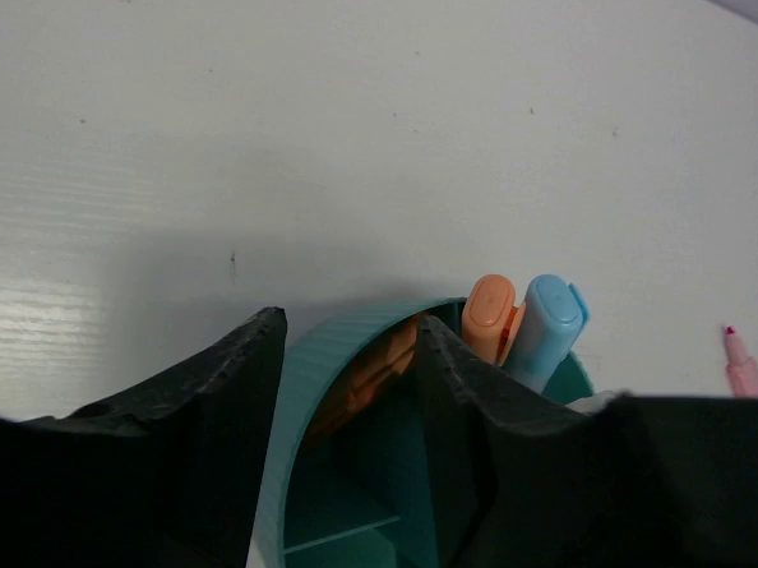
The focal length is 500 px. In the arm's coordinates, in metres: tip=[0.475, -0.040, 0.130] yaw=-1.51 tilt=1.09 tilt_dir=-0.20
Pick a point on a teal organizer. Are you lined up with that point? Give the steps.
Teal organizer: pixel (343, 506)
Going straight down, the gripper lands at: (258, 330)
Offset right in the picture ≈ 0.017 m
Offset up in the picture ≈ -0.065 m
Picture right, in the arm's axes = (cos(yaw), sin(yaw)) = (cos(-1.51), sin(-1.51)) = (0.061, -0.998)
Picture up, in the arm's axes = (-sin(yaw), cos(yaw)) = (0.998, 0.061)
Move = offset right × picture right + offset up × picture up = 0.017 × (0.061, -0.998) + (-0.065) × (0.998, 0.061) = (-0.064, -0.021) m
Target = tip + move = (0.475, -0.040) + (-0.064, -0.021) = (0.411, -0.061) m
Length of the move = √((-0.064)² + (-0.021)²) = 0.067 m
Lined up (within 0.02 m)? 0.067 ≥ 0.02, so no
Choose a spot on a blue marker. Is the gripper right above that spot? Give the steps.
Blue marker: pixel (555, 314)
Going straight down, the gripper lands at: (258, 330)
Offset right in the picture ≈ 0.070 m
Offset up in the picture ≈ 0.004 m
Picture right, in the arm's axes = (cos(yaw), sin(yaw)) = (cos(-1.51), sin(-1.51)) = (0.061, -0.998)
Picture up, in the arm's axes = (-sin(yaw), cos(yaw)) = (0.998, 0.061)
Move = offset right × picture right + offset up × picture up = 0.070 × (0.061, -0.998) + 0.004 × (0.998, 0.061) = (0.008, -0.070) m
Target = tip + move = (0.475, -0.040) + (0.008, -0.070) = (0.483, -0.110) m
Length of the move = √(0.008² + (-0.070)²) = 0.070 m
Lined up (within 0.02 m)? 0.070 ≥ 0.02, so no
